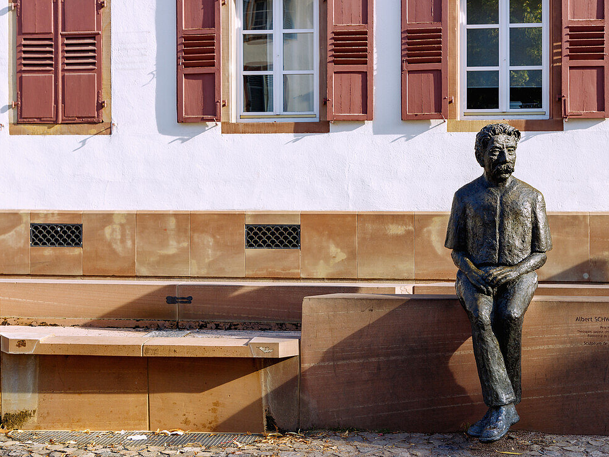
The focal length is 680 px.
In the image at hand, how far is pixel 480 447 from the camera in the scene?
14.8 feet

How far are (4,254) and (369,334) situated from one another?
4.56 meters

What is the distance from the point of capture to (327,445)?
15.2 ft

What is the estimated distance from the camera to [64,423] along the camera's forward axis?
16.7ft

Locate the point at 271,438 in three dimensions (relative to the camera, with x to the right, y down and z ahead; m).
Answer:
(-0.24, 1.50, 4.83)

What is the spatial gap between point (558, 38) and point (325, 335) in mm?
4390

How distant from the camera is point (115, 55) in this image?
750 centimetres

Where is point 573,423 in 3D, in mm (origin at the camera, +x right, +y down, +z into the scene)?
(1881, 1363, 4748)

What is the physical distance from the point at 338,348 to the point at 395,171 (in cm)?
286

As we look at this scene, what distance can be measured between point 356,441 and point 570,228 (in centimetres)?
358

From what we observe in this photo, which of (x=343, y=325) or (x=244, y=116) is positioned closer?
(x=343, y=325)

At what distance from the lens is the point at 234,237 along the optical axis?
7.24 meters

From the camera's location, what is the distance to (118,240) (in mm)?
7330

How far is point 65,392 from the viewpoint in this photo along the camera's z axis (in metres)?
5.11

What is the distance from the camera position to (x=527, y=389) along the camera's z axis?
477cm

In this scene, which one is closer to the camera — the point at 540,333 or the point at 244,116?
the point at 540,333

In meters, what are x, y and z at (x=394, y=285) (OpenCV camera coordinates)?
(0.83, 0.53, 6.26)

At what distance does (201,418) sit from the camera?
504 centimetres

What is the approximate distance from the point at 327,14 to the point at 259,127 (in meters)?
1.42

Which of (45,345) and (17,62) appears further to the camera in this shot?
(17,62)

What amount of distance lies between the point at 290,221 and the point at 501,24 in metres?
3.17
